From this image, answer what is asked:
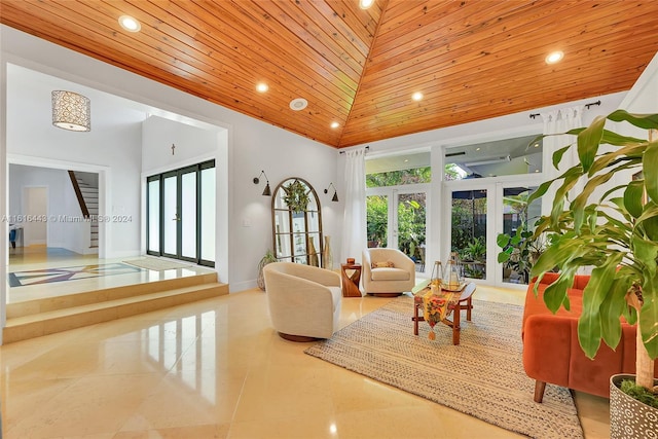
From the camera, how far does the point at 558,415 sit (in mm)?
1663

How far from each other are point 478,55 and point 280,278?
3.64m

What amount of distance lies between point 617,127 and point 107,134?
360 inches

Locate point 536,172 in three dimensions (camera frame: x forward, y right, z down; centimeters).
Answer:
(446, 329, -75)

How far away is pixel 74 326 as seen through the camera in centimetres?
295

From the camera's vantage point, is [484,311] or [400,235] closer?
[484,311]

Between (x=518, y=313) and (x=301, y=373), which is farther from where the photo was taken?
(x=518, y=313)

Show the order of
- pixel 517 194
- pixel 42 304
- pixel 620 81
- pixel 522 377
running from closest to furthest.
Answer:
pixel 522 377
pixel 42 304
pixel 620 81
pixel 517 194

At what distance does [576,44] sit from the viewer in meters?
3.20

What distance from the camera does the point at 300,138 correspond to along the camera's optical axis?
18.1 feet

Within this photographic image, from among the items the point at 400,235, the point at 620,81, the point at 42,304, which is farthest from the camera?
the point at 400,235

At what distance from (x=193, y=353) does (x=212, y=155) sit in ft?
11.7

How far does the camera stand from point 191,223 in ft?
18.3

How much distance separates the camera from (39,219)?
7547mm

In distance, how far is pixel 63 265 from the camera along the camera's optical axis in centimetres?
509

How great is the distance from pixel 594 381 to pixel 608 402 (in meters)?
0.44

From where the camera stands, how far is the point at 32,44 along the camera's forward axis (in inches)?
105

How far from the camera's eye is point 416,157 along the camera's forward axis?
560 centimetres

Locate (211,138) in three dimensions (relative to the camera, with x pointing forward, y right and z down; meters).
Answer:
(5.12, -2.15, -1.48)

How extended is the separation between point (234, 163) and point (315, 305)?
2818mm

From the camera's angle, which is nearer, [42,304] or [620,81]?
[42,304]

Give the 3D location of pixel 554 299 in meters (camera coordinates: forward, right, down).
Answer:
(1.14, 0.91, 0.32)

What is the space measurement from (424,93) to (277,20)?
2.43 metres
